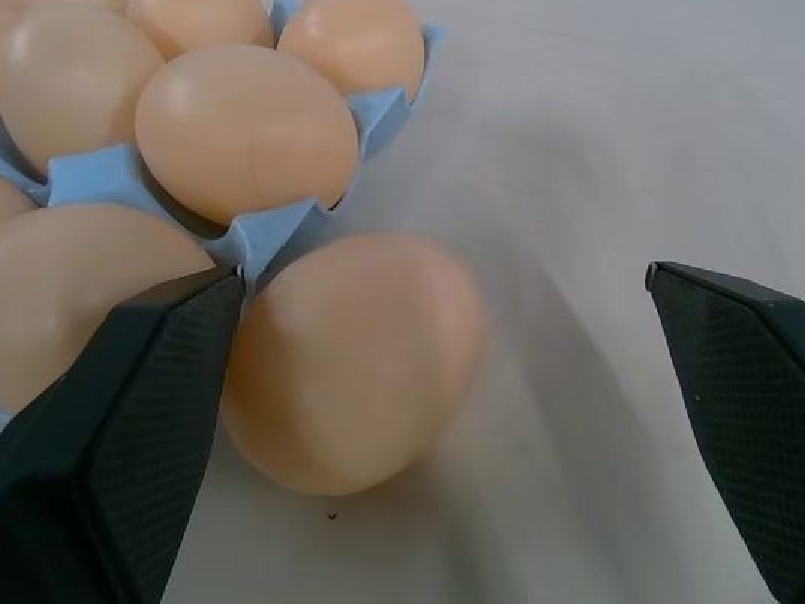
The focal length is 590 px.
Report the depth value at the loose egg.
About 9.1 cm.
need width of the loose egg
About 3.9 cm.
